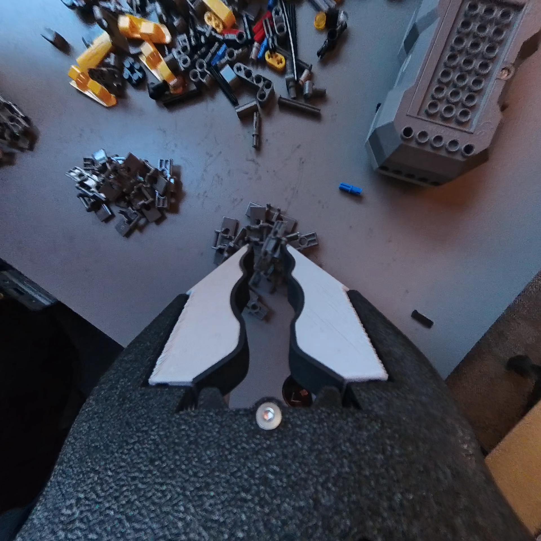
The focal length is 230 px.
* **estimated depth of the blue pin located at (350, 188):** 16.1 cm
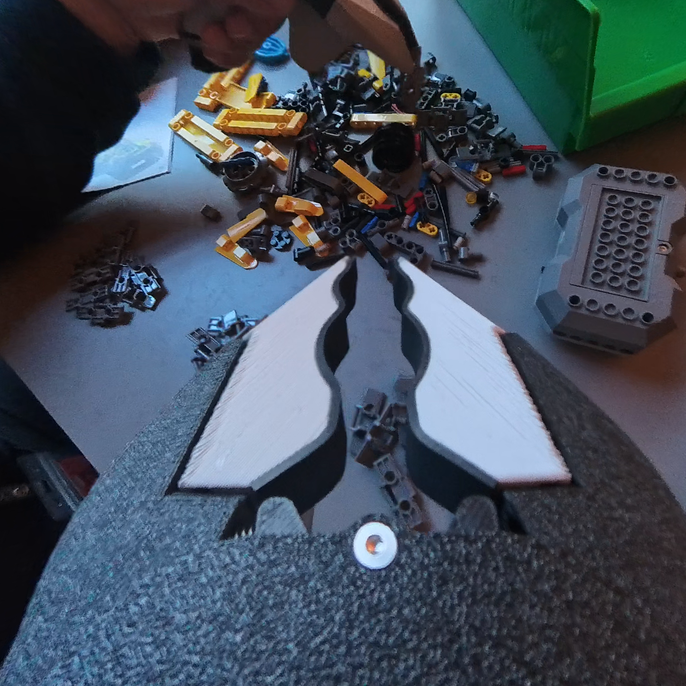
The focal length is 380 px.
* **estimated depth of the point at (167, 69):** 38.9 cm
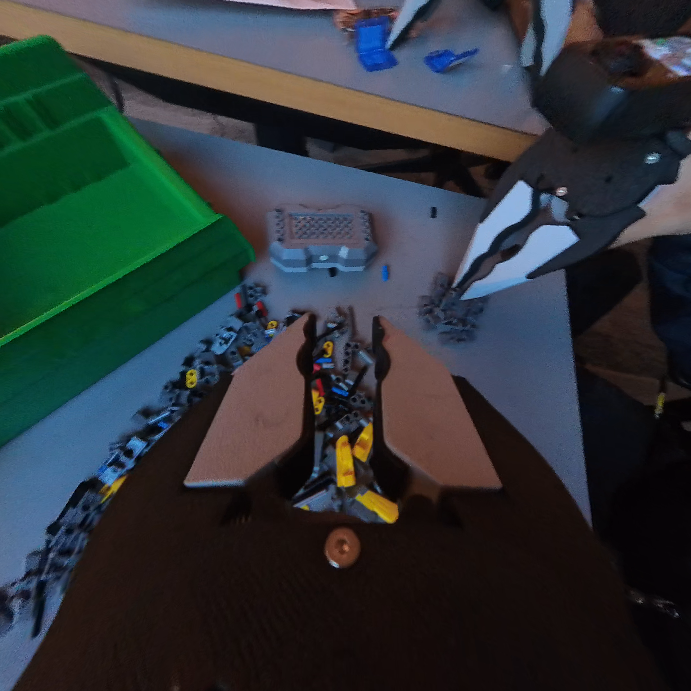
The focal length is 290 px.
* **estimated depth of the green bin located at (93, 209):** 28.9 cm
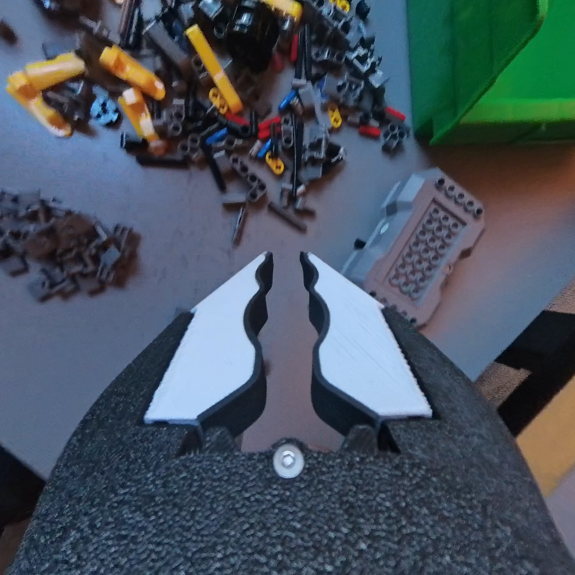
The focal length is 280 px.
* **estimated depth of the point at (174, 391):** 6.9 cm
